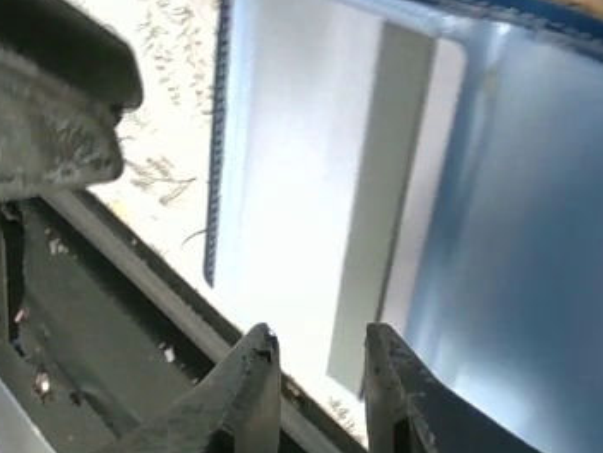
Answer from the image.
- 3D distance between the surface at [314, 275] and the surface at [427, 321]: 1.3 in
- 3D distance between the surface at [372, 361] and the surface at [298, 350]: 2.3 in
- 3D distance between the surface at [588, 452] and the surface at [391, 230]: 2.2 in
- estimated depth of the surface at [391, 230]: 6.0 in
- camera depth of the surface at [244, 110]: 7.0 in
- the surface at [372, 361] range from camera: 5.1 in
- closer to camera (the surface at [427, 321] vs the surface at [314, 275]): the surface at [427, 321]
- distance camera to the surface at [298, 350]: 7.4 in
